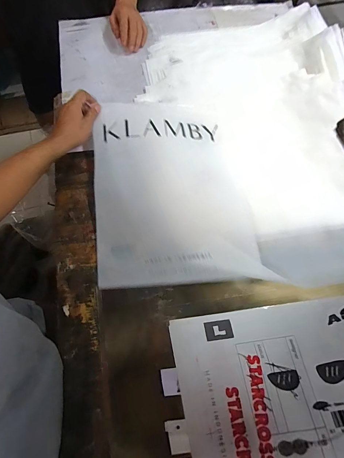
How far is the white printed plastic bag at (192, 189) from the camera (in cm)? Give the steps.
Edges: (98, 280), (286, 280)
True size ≈ 37.8 cm
Apparent size = 286 − 98 = 188 px
Focal length ≈ 280 px
Depth = focal length × true size / apparent size = 280 × 37.8 / 188 = 56.3 cm
